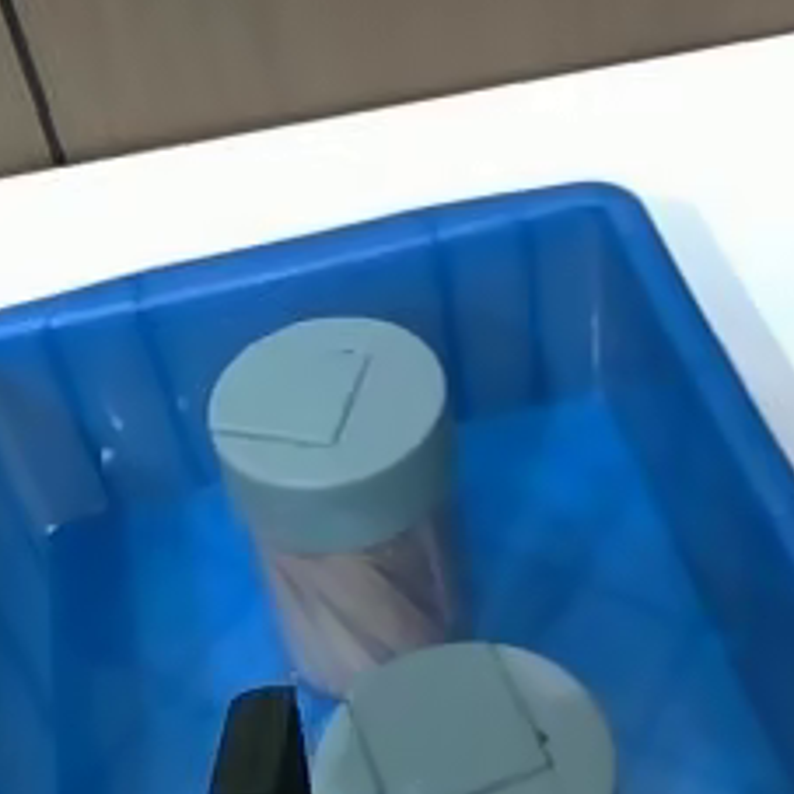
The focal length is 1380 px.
Query: What's the lid at <330, 417>'s width?
A: 5 cm B: 19 cm C: 9 cm
Result: A
Query: How far is the lid at <330, 417> from where the picture was taken?
A: 28 cm B: 53 cm
Result: A
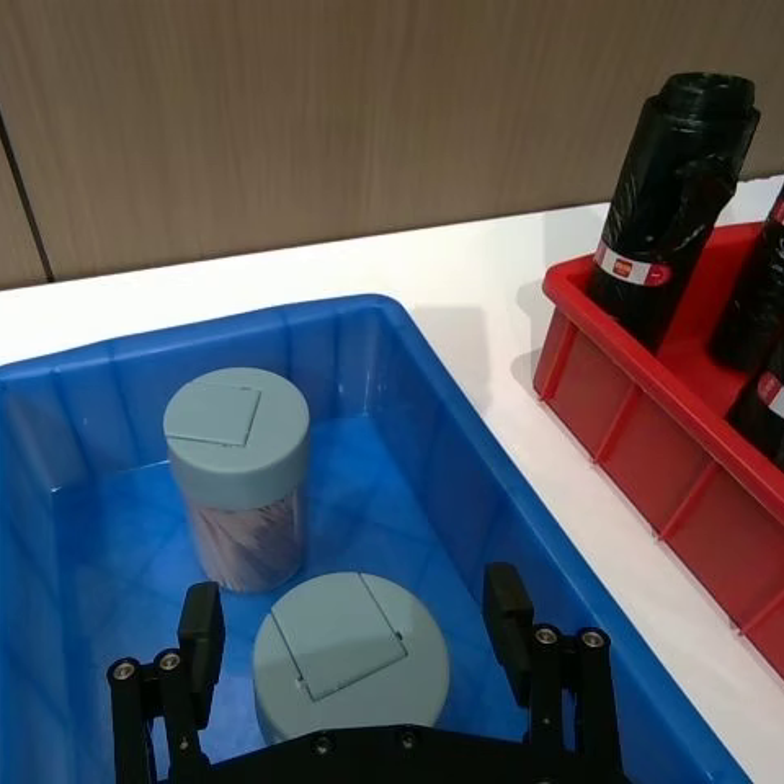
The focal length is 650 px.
Query: How far is the lid at <237, 420> from where the picture was taken?
A: 21 cm B: 95 cm C: 45 cm
Result: A
